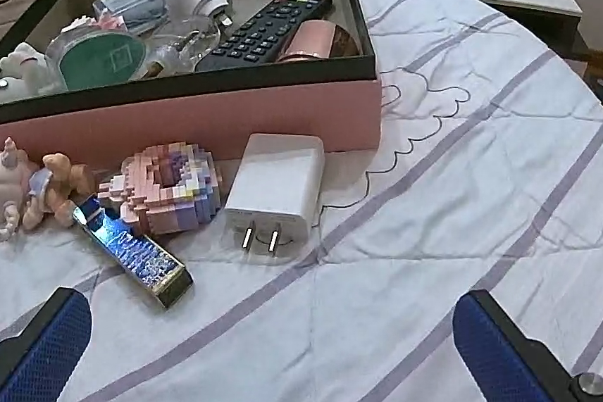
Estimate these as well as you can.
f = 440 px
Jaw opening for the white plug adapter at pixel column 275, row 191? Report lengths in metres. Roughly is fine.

Around 0.04 m

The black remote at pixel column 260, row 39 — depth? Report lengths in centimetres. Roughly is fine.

Around 29 cm

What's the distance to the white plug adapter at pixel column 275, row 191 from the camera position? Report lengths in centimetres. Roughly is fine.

Around 20 cm

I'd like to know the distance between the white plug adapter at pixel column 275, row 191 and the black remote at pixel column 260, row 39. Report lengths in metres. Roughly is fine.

Around 0.13 m

